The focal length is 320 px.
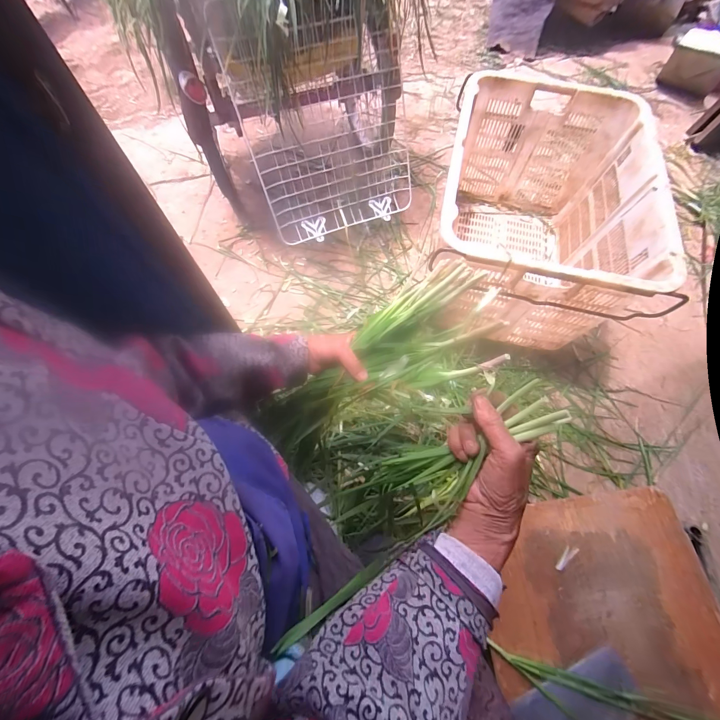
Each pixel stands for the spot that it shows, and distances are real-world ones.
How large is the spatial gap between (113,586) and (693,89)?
2.646 m

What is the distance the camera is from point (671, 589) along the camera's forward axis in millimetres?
483

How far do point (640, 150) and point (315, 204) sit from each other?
899 mm

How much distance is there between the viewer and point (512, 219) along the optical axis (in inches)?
47.39

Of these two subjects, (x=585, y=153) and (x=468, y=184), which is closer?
(x=585, y=153)

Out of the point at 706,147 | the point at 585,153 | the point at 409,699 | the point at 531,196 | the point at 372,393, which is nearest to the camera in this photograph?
the point at 409,699

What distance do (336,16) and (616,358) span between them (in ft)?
3.924

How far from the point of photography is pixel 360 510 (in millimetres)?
612

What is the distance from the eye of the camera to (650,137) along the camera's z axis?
2.730 feet

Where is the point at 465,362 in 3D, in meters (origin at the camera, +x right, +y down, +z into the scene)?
(0.297, 0.007, 0.904)

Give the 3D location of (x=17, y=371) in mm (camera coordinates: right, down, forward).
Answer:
(-177, 6, 165)

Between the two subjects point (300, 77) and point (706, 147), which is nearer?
point (300, 77)

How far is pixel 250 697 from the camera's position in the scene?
18.9 cm

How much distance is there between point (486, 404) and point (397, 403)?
435 millimetres

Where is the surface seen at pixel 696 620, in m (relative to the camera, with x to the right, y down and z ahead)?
(0.492, 0.382, 0.469)

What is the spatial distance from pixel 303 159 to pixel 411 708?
1.053 m

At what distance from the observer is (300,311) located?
1.028 metres

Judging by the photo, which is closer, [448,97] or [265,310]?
[265,310]

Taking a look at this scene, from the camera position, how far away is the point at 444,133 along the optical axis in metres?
1.417

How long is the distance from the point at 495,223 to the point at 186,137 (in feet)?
4.324

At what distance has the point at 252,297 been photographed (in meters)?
1.029

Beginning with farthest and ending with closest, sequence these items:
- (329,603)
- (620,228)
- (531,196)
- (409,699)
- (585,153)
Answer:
(531,196)
(585,153)
(620,228)
(329,603)
(409,699)

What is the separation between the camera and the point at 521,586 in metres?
0.483
